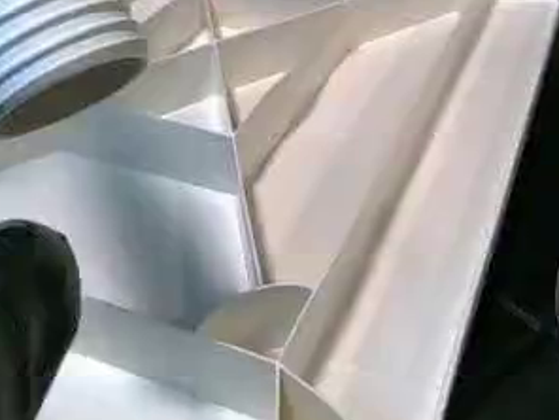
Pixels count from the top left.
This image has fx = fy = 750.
Does point (119, 296) fall at a range of less than 39 cm from the camera?
[A] No
[B] Yes
B
Between point (454, 241) and point (46, 17), which is at greater depth?
[A] point (46, 17)
[B] point (454, 241)
B
what depth is point (469, 290) at
[A] 28.9 cm
[B] 59.8 cm
[C] 256.5 cm
[D] 123.8 cm
A
Give me the range from the camera to point (482, 201).
[A] 17.5 cm
[B] 33.7 cm
B
Camera distance of point (2, 326)?
[A] 7.6 cm
[B] 11.8 cm
[C] 18.3 cm
A
